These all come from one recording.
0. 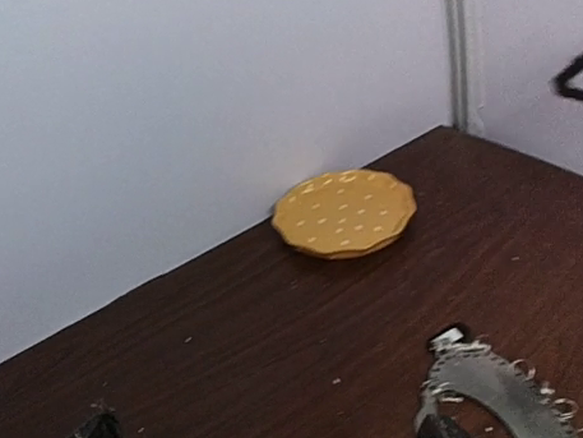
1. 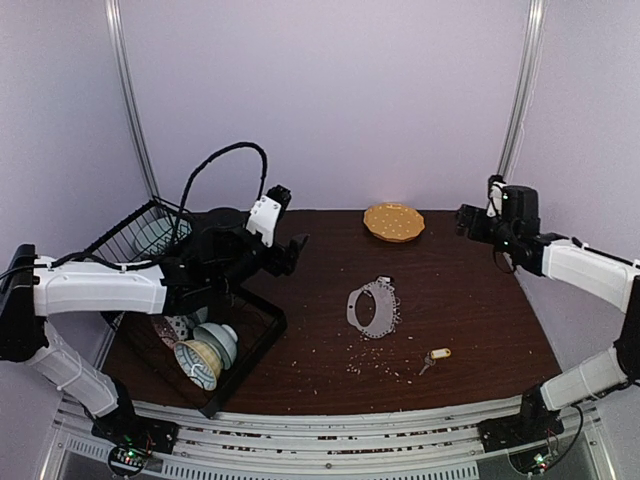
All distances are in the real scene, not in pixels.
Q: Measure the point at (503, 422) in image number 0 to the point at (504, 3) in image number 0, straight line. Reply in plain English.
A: Taking depth into account, the point at (503, 422) in image number 0 and the point at (504, 3) in image number 0 are 64.5 centimetres apart.
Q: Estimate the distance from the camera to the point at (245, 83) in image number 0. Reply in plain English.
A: The z-distance from the camera to the point at (245, 83) in image number 0 is 54.6 centimetres.
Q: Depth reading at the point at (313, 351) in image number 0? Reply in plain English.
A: Measured from the camera, the point at (313, 351) in image number 0 is 42.7 centimetres away.
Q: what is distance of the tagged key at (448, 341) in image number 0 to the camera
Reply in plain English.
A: The picture puts the tagged key at (448, 341) in image number 0 at a depth of 40.2 centimetres.
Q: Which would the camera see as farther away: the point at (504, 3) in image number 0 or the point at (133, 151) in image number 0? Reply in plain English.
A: Of the point at (504, 3) in image number 0 and the point at (133, 151) in image number 0, the one sitting further away is the point at (504, 3) in image number 0.
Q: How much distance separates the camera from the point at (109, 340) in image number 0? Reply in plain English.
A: The z-distance from the camera to the point at (109, 340) in image number 0 is 48.5 centimetres.
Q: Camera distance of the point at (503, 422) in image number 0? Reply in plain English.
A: The camera's distance to the point at (503, 422) in image number 0 comes out to 31.6 centimetres.
